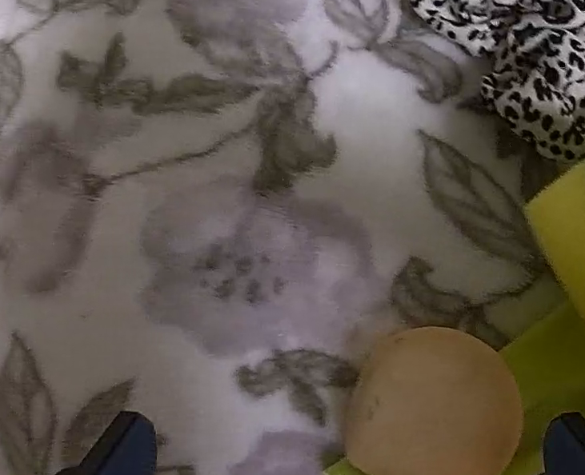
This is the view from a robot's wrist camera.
The estimated depth of the spot at pixel <427, 1> from the camera is 163mm.
The spot at pixel <434, 244> lies at roughly 156mm from the camera.
Straight-line distance, the spot at pixel <333, 134> to the spot at pixel <382, 435>: 98mm.
The straight-line distance between the spot at pixel <434, 244> and the spot at pixel <548, 312> is 47mm.
The depth of the spot at pixel <158, 273> is 152mm.
